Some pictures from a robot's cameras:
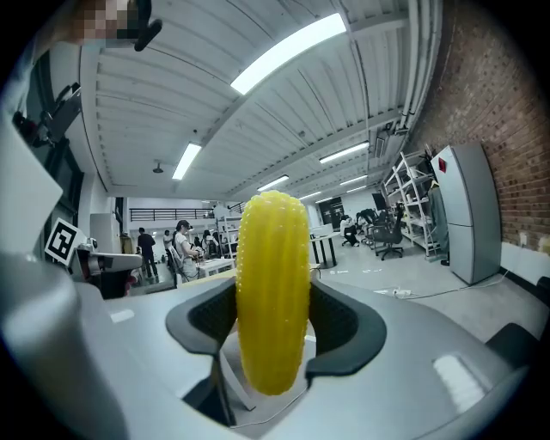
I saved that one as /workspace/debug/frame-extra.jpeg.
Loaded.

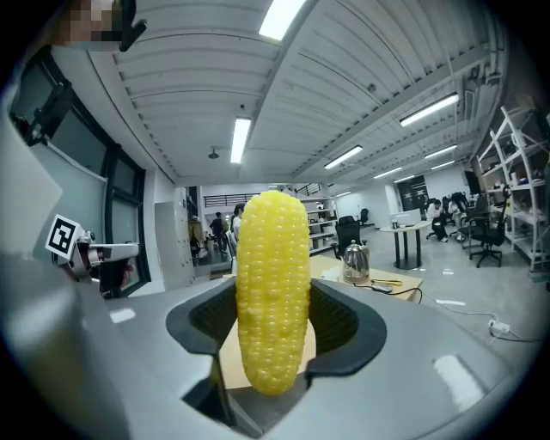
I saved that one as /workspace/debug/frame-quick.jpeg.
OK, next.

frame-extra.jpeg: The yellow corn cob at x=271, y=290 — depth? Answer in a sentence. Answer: The distance from the camera to the yellow corn cob at x=271, y=290 is 0.07 metres.
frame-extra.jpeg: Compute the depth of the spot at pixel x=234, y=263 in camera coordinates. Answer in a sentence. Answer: Along the camera's viewing axis, the spot at pixel x=234, y=263 is 2.11 metres out.
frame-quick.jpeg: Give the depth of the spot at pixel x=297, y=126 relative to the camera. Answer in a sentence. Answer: The spot at pixel x=297, y=126 appears at a camera distance of 2.09 metres.
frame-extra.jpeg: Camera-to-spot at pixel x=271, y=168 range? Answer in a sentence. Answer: Measured from the camera, the spot at pixel x=271, y=168 is 3.41 metres away.
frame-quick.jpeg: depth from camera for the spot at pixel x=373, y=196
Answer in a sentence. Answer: The camera depth at the spot at pixel x=373, y=196 is 4.35 metres.
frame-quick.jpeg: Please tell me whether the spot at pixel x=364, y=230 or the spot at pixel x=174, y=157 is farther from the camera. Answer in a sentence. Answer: As for the spot at pixel x=364, y=230 and the spot at pixel x=174, y=157, the farther away is the spot at pixel x=364, y=230.
